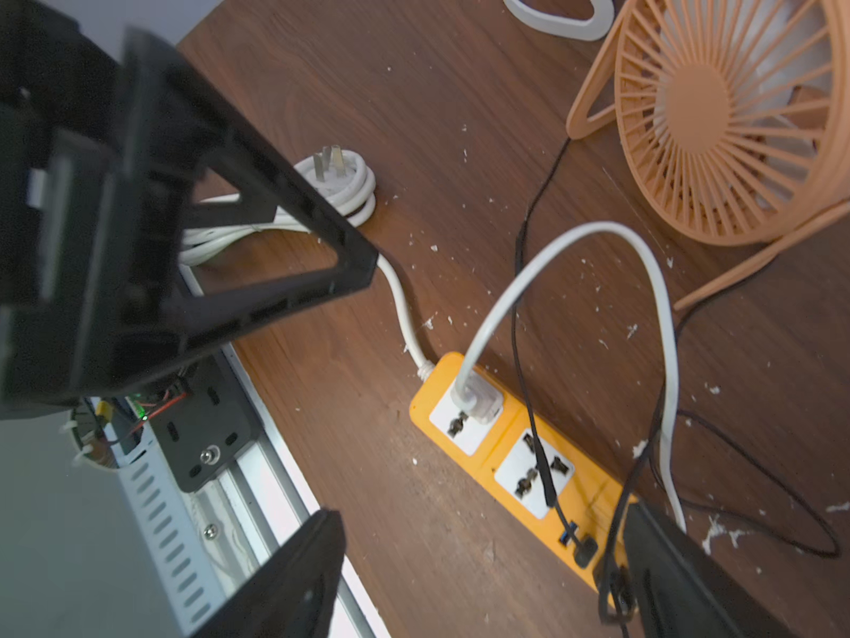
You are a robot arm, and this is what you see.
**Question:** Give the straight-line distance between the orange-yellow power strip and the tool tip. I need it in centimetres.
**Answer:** 11.1 cm.

